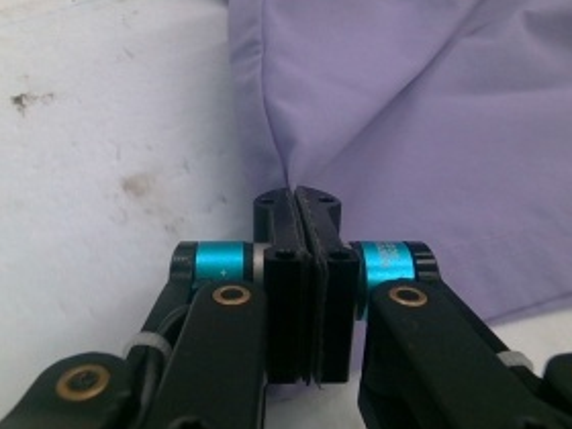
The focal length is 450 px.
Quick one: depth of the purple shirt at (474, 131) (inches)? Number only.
6.5
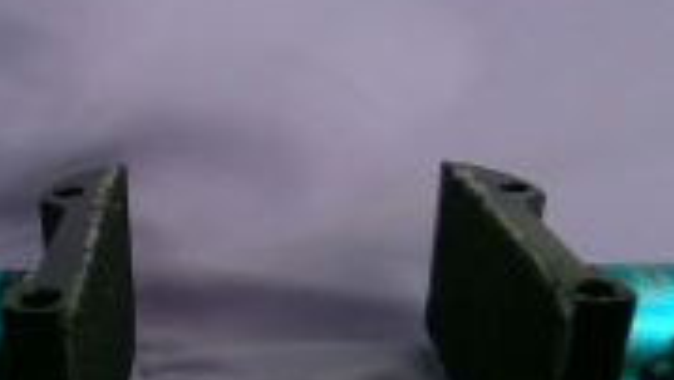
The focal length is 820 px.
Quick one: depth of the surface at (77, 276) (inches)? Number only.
3.1
